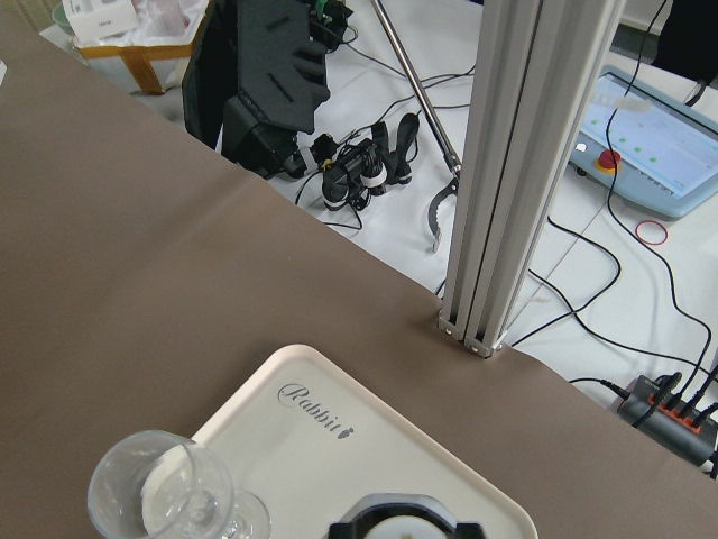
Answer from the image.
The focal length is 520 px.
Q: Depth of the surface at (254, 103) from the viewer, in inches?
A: 29.4 in
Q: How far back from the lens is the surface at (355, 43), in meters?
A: 1.043 m
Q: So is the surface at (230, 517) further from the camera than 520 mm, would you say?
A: no
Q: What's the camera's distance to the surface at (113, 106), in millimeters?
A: 818 mm
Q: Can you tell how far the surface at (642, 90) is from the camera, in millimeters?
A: 864 mm
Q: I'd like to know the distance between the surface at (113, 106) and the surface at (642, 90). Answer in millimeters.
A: 862 mm
